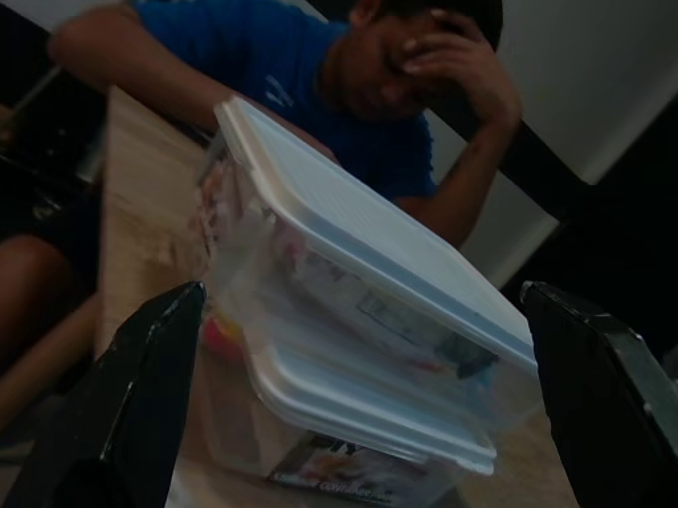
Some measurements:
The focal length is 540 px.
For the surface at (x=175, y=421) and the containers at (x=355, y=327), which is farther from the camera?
containers at (x=355, y=327)
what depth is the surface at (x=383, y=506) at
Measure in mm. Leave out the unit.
273
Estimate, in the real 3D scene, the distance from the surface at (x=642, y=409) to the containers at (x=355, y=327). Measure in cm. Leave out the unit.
16.5
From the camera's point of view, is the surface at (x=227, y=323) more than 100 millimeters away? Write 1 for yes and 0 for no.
1
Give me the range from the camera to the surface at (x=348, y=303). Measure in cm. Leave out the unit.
22.4
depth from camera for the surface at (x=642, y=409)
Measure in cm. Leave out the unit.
7.0
